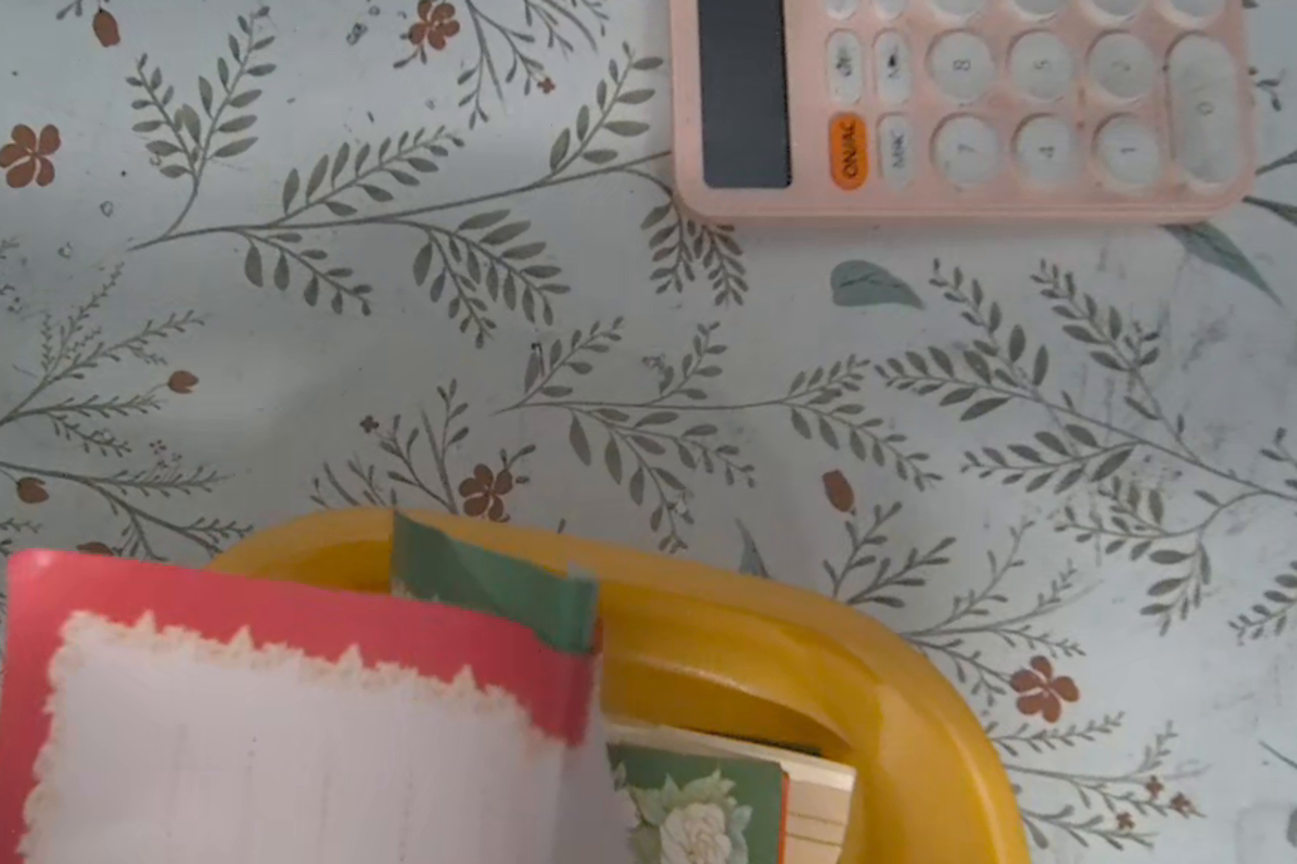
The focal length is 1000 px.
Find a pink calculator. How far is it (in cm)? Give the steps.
Pixel: (952, 27)
Opposite edges: (671, 34), (1240, 36)
Size in pixels = √((1240 - 671)² + (36 - 34)²) = 569 px
True size ≈ 14.1 cm
Depth = focal length · true size / size in pixels = 1000 · 14.1 / 569 = 24.8 cm
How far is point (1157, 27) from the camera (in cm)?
24.5
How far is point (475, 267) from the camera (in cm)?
25.4
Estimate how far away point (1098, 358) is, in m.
0.248
